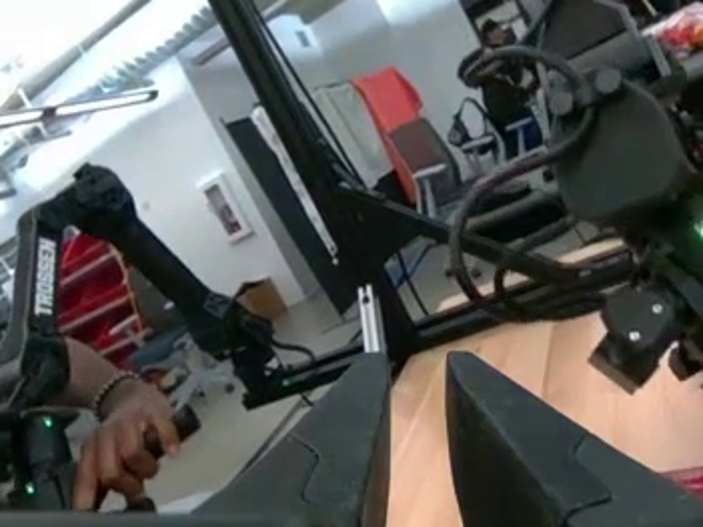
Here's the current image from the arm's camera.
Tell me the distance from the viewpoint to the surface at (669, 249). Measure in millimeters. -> 325 mm.
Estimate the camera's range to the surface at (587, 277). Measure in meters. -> 0.730 m.
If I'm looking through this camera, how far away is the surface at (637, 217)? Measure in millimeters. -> 326 mm.
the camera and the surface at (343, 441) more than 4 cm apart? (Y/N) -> Y.
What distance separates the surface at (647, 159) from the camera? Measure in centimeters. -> 30.7 cm.
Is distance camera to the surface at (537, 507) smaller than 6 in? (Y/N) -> Y.
